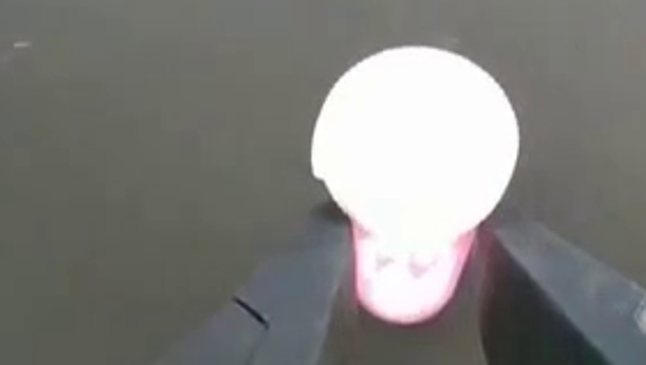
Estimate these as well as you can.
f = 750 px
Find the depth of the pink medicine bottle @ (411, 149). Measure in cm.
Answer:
9.0
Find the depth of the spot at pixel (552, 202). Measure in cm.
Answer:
15.6
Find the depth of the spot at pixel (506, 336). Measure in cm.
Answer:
9.0
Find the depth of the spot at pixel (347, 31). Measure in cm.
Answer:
16.5
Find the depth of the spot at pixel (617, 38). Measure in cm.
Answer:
15.5
